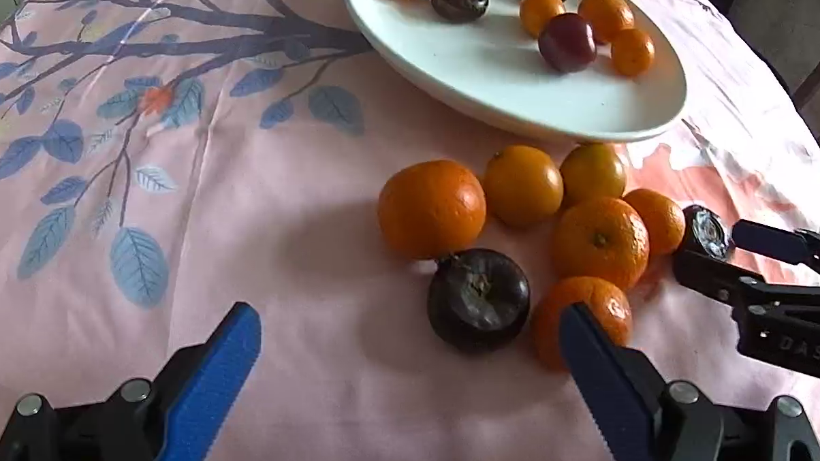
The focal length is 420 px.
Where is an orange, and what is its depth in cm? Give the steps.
Position in the image: (432, 209)
Edges: (378, 217), (485, 202)
Size in pixels = √((485 - 378)² + (217 - 202)²) = 108 px
Actual size ≈ 4.3 cm
Depth = focal length × actual size / size in pixels = 420 × 4.3 / 108 = 16.7 cm
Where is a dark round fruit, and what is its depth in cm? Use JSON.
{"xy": [477, 295], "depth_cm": 15.2}
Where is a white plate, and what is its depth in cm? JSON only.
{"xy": [481, 67], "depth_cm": 25.2}
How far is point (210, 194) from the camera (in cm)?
18.1
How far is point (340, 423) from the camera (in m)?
0.134
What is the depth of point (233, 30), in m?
0.257
